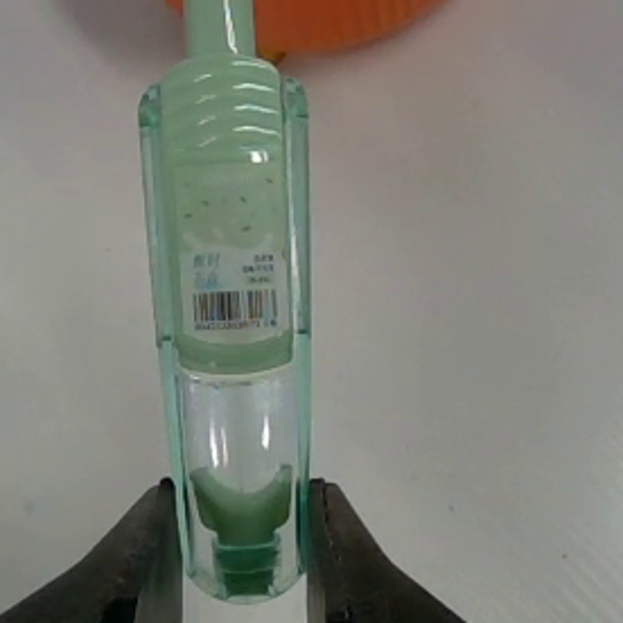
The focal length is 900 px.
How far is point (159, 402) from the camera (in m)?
0.32
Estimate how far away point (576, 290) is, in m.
0.30
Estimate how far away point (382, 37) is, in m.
0.33
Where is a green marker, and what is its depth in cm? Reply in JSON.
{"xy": [224, 123], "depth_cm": 13.3}
